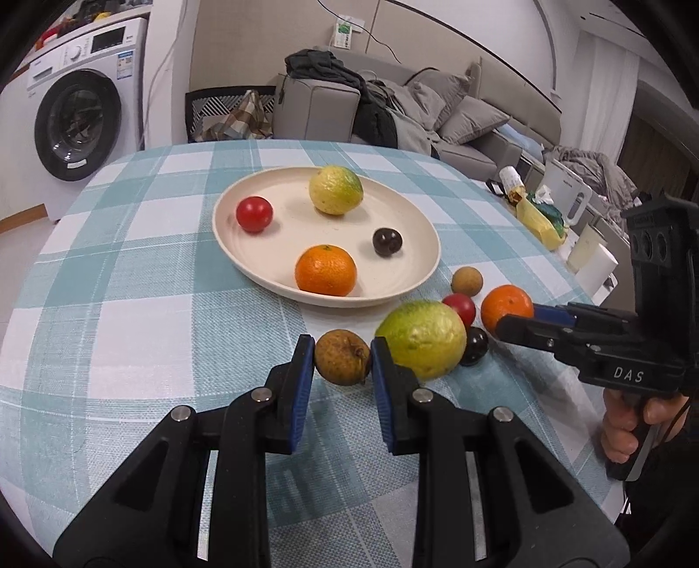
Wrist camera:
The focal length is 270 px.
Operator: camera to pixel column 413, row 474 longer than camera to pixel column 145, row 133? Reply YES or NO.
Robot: NO
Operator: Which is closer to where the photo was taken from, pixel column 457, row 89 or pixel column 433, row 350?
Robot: pixel column 433, row 350
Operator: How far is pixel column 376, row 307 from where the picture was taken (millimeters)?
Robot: approximately 193 millimetres
